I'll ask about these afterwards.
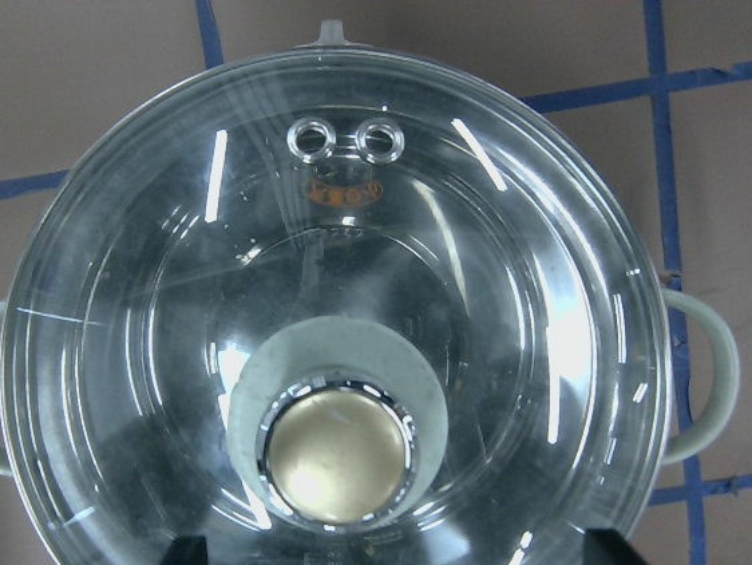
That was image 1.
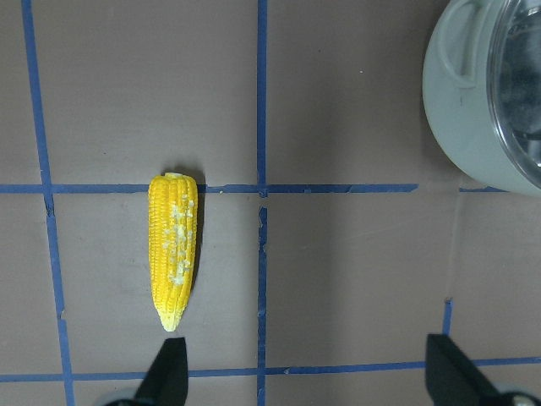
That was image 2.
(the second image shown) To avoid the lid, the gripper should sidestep left.
